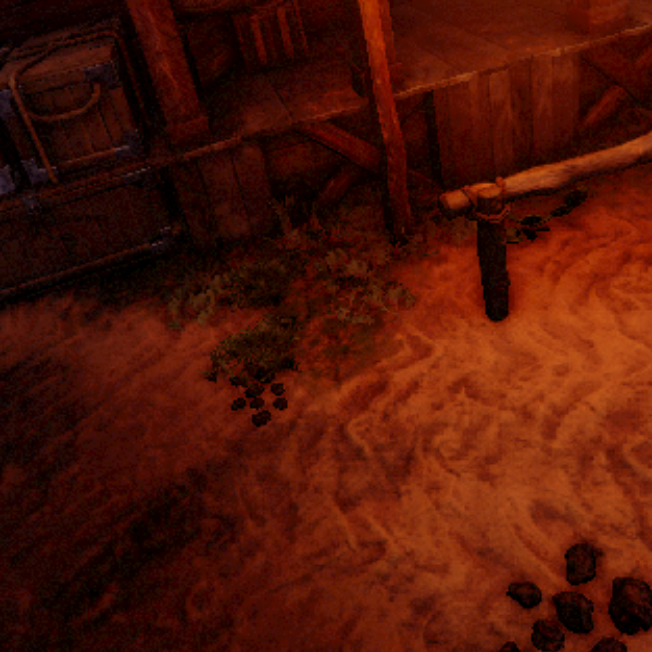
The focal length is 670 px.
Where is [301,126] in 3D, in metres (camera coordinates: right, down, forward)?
(-0.21, -1.63, 5.21)

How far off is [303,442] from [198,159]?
8.66ft

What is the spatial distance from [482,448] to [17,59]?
4987 mm

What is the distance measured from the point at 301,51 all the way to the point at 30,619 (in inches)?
213

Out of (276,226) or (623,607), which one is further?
(276,226)

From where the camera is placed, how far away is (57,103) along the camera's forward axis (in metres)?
5.05

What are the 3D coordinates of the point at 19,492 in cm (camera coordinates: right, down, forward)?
(-181, 95, 397)

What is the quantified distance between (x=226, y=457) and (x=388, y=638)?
1.37 metres

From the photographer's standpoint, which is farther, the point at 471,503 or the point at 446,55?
the point at 446,55

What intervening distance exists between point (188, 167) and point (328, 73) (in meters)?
1.75

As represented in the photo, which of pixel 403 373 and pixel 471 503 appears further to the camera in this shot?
pixel 403 373

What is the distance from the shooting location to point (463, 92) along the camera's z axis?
5.41 meters

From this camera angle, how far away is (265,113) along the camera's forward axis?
18.0 feet

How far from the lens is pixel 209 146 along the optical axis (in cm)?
514

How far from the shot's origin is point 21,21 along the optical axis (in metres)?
6.83

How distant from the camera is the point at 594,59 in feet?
18.3

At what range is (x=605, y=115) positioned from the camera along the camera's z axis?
5972 mm

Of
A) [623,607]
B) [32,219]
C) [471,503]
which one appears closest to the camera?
[623,607]

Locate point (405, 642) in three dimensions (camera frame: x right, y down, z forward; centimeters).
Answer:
(31, 127, 289)

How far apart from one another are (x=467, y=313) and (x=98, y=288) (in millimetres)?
3157

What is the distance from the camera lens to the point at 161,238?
19.2ft

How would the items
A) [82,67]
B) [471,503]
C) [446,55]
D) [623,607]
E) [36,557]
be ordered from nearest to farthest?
[623,607] < [471,503] < [36,557] < [82,67] < [446,55]

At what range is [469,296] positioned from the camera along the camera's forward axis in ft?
15.1
